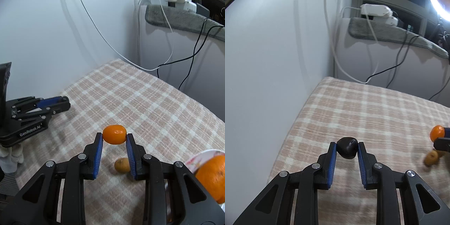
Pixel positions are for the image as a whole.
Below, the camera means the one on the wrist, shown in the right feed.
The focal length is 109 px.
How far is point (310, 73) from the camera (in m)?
0.218
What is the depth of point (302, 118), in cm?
19.0
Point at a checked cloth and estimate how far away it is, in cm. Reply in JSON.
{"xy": [366, 109], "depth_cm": 22.4}
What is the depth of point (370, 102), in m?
0.240
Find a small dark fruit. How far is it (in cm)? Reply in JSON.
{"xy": [347, 148], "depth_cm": 10.9}
